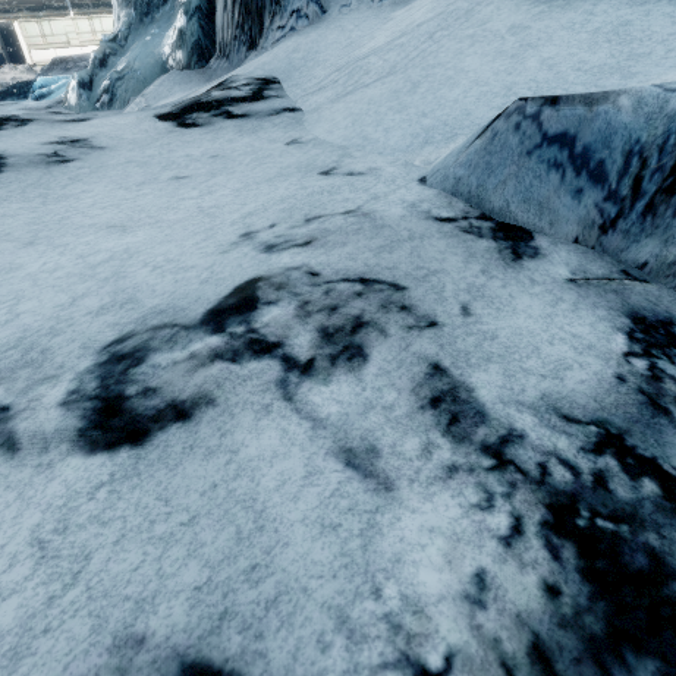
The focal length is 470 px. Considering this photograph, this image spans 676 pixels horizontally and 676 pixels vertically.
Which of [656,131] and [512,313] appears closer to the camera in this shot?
[512,313]

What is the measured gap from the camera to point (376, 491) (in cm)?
103

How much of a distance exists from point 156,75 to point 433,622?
1279cm

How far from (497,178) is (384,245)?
0.81 metres

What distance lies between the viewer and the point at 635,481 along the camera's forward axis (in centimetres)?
110

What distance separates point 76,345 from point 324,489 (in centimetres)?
110

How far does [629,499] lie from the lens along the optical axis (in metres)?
1.06

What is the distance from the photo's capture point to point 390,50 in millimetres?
5730

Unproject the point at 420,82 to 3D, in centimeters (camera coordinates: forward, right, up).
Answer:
(462, 77, 238)

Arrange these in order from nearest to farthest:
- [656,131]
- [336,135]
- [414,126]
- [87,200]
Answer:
[656,131], [87,200], [414,126], [336,135]

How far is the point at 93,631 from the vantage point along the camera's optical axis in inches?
32.1

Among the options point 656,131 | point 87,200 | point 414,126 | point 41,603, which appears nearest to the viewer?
point 41,603

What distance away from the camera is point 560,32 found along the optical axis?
4.26m

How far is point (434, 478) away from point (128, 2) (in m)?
15.5

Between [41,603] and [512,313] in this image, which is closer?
[41,603]

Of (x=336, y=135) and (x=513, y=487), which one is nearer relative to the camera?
(x=513, y=487)

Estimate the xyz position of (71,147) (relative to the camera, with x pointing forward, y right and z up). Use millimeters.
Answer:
(4712, -2653, 1877)

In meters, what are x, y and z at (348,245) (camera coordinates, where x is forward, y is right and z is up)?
(2.14, 0.04, 0.41)

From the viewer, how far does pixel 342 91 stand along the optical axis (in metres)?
5.47

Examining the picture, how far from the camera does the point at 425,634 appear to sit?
2.56 feet

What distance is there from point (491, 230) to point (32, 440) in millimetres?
2059

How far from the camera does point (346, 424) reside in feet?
3.93

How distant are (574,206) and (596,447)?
1526mm
